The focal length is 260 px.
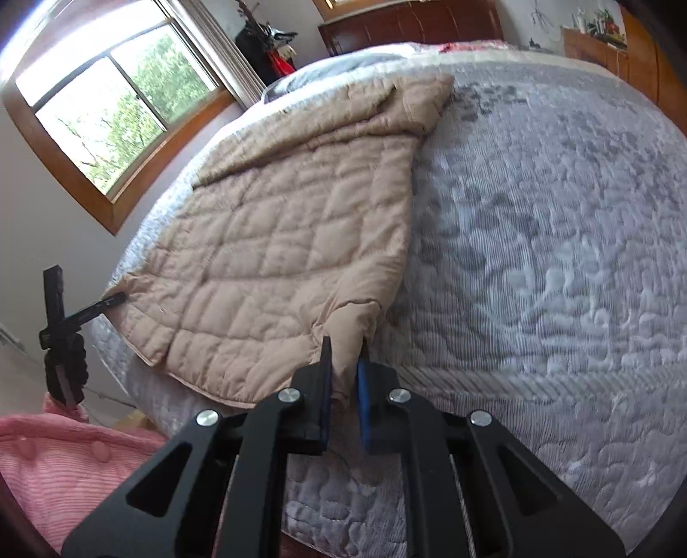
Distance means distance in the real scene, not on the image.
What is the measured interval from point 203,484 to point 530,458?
85mm

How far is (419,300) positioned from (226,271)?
0.598 ft

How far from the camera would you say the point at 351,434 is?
13.8cm

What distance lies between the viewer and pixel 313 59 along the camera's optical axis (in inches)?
78.31

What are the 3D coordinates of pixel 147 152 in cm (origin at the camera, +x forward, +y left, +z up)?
(118.6, 126.7, 83.6)

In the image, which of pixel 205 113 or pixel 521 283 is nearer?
pixel 521 283

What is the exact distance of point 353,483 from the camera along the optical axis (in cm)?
12.5

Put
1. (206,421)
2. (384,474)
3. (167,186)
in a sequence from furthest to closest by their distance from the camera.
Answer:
(167,186) > (384,474) > (206,421)

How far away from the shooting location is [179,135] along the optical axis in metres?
1.311

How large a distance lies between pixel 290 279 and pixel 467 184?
17.9cm

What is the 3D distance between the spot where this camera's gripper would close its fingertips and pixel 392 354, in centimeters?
4.1

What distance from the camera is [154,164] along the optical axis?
3.929ft

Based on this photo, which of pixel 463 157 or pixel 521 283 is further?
pixel 463 157

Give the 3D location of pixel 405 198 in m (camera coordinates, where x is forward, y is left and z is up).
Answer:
(0.188, -0.047, 0.063)

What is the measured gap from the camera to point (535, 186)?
182mm

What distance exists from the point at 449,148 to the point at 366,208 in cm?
14.2

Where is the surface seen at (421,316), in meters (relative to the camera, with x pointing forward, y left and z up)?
(0.165, -0.051, -0.023)

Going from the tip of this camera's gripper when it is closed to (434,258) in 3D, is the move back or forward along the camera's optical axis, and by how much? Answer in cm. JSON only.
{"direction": "forward", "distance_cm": 5.7}

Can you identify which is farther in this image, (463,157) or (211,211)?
(211,211)

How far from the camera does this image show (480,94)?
0.965 ft

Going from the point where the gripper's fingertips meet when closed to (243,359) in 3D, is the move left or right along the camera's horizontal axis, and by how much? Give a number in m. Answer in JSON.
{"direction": "left", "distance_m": 0.070}

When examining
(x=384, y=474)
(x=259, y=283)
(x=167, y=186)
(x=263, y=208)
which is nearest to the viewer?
(x=384, y=474)

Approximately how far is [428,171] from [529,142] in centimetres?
13.4

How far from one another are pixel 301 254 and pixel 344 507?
18.8cm

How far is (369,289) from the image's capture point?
0.144 meters

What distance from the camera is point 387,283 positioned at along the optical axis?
0.488 ft

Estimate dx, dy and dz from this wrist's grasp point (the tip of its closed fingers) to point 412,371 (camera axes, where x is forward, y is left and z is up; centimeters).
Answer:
(1.8, -4.0, -1.7)
